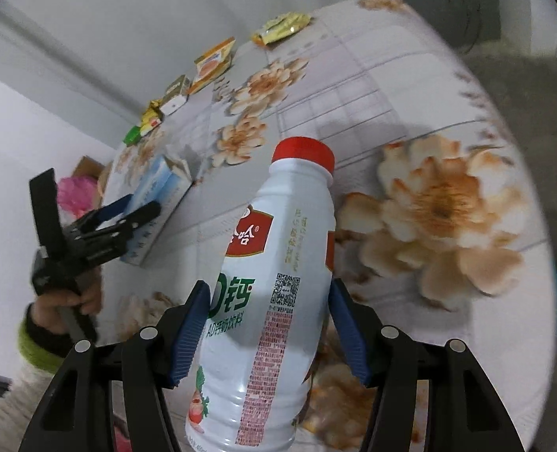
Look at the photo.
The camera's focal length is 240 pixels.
The smooth white bottle at column 265, row 302 appears at a camera distance of 9.5 centimetres.
The range from the camera to the point at column 171, row 285 is 22.6 centimetres.
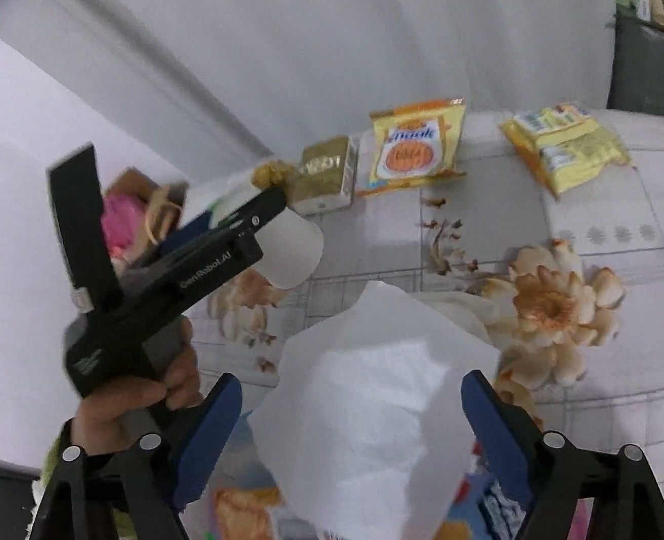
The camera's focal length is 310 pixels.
The point at column 386, row 96 appears at a camera distance of 85.8 centimetres.
The range from the camera to the point at column 484, row 262 is 16.5 centimetres.
